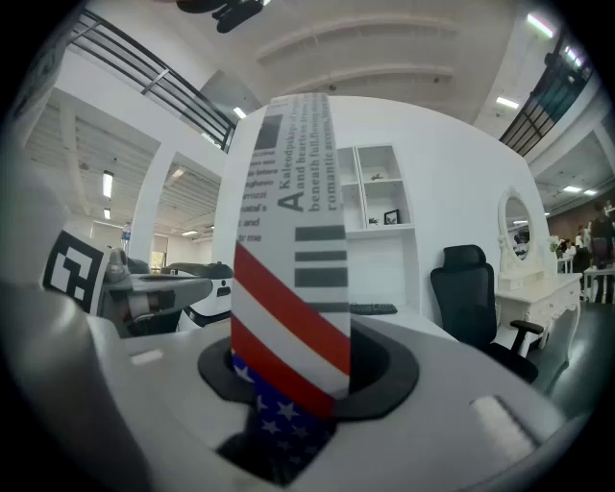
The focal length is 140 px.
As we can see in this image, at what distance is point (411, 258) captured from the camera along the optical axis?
2.595 feet

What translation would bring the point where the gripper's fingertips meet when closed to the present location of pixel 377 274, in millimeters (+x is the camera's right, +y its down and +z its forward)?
(501, 172, 871)

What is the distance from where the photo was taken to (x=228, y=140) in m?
2.134

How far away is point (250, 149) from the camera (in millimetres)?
1766

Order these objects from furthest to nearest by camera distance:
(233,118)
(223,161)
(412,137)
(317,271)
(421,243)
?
(233,118)
(223,161)
(412,137)
(421,243)
(317,271)

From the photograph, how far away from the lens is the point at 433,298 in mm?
788

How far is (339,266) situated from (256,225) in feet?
0.141

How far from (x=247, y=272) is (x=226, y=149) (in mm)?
3006

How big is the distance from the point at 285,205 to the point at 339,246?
3.2cm

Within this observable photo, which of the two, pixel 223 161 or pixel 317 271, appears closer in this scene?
pixel 317 271

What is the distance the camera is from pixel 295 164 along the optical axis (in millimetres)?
73

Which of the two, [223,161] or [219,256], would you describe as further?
[223,161]

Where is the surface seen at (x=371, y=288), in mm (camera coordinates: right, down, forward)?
(453, 330, 974)

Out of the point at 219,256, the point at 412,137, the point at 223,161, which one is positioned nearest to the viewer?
the point at 412,137

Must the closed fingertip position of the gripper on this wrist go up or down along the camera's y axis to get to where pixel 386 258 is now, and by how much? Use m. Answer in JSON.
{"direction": "down", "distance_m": 0.061}

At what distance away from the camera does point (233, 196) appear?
1700 mm

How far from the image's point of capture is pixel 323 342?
0.055 metres

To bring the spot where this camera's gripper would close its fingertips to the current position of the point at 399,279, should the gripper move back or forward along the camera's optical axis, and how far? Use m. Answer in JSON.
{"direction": "forward", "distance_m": 0.814}

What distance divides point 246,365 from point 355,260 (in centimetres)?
106.2

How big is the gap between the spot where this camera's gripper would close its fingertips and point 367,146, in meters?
1.167

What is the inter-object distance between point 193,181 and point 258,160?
3.036 metres

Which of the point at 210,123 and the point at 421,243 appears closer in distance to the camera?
the point at 421,243

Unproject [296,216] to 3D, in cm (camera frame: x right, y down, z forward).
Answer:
(-0.6, -1.2, 6.7)

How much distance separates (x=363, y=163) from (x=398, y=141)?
47.3 centimetres

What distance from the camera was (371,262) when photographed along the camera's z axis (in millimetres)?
1003

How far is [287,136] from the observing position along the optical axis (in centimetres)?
7.8

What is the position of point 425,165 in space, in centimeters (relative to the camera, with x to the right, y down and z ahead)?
(98.7, -65.6, 94.5)
